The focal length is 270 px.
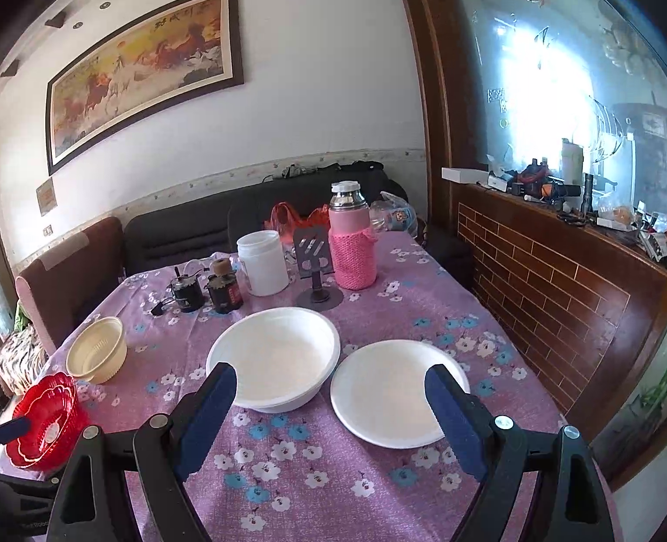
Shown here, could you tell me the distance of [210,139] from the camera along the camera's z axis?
147.6 centimetres

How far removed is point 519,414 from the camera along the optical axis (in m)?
0.196

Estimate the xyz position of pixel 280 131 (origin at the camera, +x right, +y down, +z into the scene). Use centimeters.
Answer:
(-33.7, -90.5, 154.0)

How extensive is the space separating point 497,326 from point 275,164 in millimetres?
1620

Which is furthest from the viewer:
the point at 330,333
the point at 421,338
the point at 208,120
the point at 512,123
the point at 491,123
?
the point at 208,120

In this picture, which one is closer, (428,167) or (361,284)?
(361,284)

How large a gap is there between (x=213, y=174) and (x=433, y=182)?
1418 millimetres

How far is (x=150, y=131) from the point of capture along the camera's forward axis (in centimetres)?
135.2

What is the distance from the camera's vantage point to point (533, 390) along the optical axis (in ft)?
0.709

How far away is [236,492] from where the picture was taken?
0.169m

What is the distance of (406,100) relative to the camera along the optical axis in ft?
5.076

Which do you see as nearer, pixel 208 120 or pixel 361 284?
pixel 361 284

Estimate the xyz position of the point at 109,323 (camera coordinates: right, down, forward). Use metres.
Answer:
(-0.413, 0.087, 0.356)

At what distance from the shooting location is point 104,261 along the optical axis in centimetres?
129.8

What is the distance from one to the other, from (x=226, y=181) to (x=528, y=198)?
167.5 centimetres

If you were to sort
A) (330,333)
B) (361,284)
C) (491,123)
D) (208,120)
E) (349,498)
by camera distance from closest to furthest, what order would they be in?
(349,498)
(330,333)
(361,284)
(491,123)
(208,120)

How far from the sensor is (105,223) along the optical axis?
1363 millimetres

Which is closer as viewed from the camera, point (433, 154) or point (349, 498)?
point (349, 498)

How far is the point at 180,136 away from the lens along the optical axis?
142.2 centimetres

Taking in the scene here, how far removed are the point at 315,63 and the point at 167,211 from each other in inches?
53.85

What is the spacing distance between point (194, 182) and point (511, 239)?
1828 mm

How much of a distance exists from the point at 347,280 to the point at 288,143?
1.430m

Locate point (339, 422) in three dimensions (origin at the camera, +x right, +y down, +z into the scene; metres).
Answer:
(0.006, 0.149, 0.234)
